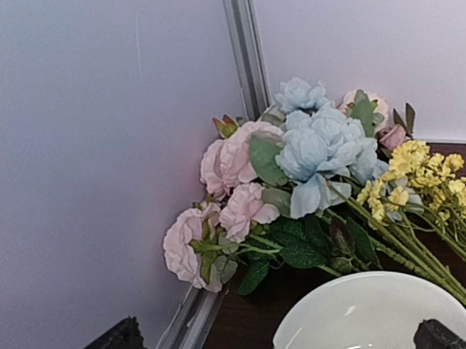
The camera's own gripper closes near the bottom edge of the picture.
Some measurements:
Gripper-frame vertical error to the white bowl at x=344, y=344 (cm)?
down: 8.9 centimetres
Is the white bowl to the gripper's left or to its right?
right
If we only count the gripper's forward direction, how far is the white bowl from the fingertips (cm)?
6.3 centimetres
